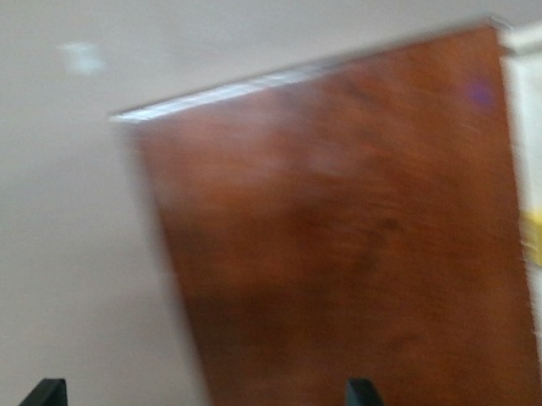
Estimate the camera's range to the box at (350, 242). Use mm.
334 mm
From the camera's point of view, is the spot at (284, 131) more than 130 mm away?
yes
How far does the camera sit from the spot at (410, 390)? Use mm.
359 mm
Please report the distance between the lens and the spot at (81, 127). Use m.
0.491 m
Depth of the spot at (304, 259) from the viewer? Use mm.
331 mm
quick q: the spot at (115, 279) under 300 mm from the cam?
no
